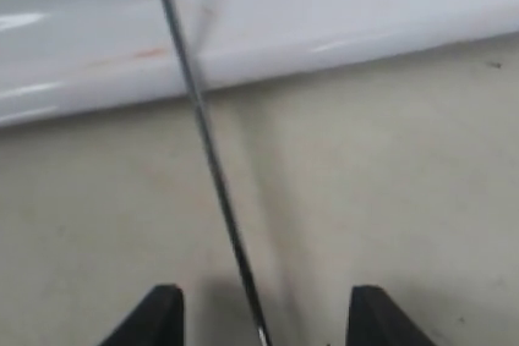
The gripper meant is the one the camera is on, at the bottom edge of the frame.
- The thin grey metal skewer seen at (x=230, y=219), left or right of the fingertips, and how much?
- left 0.008 meters
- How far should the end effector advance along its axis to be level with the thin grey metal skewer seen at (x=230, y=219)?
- around 0.014 meters
